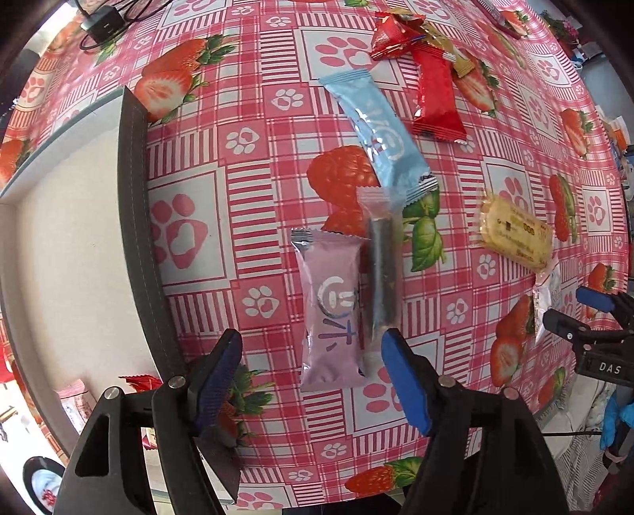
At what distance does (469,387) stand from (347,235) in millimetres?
175

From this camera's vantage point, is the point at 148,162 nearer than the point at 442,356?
Yes

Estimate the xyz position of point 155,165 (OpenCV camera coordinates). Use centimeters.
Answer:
(-10.5, -7.0, 12.8)

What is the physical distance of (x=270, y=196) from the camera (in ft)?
0.445

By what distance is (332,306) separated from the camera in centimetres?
13.2

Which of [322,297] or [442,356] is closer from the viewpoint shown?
[322,297]

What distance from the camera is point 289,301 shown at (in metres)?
0.142

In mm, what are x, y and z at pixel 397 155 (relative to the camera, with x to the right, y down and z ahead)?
(53, -71, 132)

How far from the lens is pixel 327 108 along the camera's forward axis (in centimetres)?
13.5

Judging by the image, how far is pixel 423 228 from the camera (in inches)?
5.87

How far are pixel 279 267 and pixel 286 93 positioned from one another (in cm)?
11.7

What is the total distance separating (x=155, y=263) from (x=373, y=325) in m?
0.145

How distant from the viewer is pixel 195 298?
137 millimetres

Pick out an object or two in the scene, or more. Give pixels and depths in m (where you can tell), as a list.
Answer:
- pink snack pack [331, 312]: 0.133 m
- dark bar [380, 273]: 0.143 m
- dark-rimmed tray [136, 221]
- light blue pack [380, 132]: 0.130 m

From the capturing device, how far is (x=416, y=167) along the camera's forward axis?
0.446 ft

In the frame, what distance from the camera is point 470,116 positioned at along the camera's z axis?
0.148 m

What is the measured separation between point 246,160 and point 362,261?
0.093 meters
